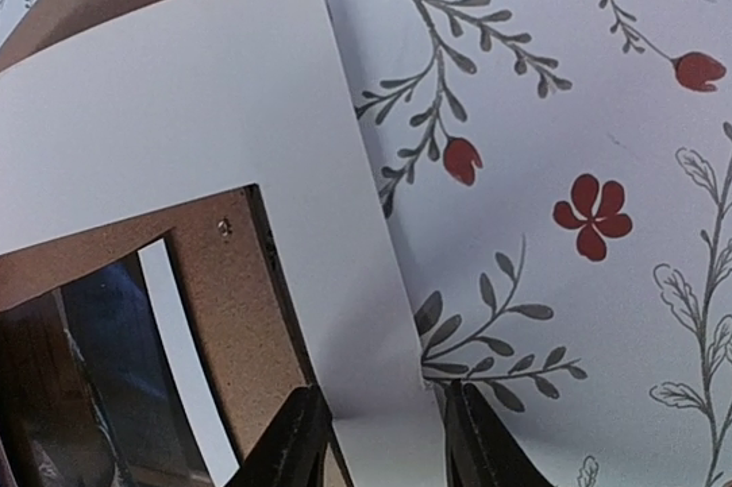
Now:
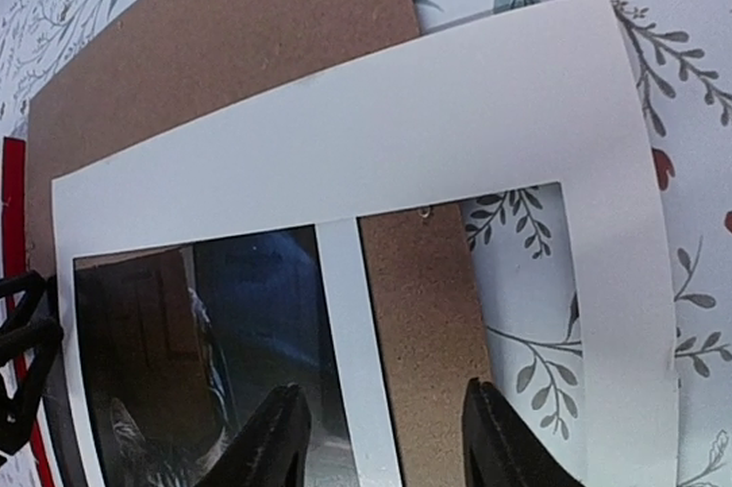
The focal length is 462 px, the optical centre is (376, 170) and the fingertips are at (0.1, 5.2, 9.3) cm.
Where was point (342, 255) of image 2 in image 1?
[163, 284]
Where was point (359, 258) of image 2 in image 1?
[175, 286]
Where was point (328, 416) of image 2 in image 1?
[186, 449]
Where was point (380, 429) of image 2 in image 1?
[228, 459]
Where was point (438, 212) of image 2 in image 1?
[235, 229]
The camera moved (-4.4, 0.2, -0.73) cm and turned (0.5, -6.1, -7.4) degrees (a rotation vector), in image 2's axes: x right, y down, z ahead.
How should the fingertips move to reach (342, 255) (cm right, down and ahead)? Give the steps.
Same point in image 1: (163, 284)
Lens distortion: too large to triangulate
Depth by eye ~ 14.0 cm
Right of the camera = (x - centre x) * depth / focal length = (342 - 376) * 14.0 / 462 = -1.0 cm
Down from the camera = (y - centre y) * depth / focal length = (255 - 170) * 14.0 / 462 = 2.6 cm
From the fingertips = (right, down, depth) - fingertips = (-1.0, 2.6, 14.0) - (0.1, 5.2, 9.3) = (-1.1, -2.6, 4.7) cm
Between the fingers? no
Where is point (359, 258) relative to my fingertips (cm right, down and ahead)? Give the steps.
Same point in image 1: (175, 286)
Lens distortion: too large to triangulate
Depth by eye ~ 13.7 cm
Right of the camera = (x - centre x) * depth / focal length = (359 - 376) * 13.7 / 462 = -0.5 cm
Down from the camera = (y - centre y) * depth / focal length = (258 - 170) * 13.7 / 462 = 2.6 cm
From the fingertips = (right, down, depth) - fingertips = (-0.5, 2.6, 13.7) - (0.1, 5.2, 9.3) = (-0.6, -2.6, 4.4) cm
Between the fingers? no
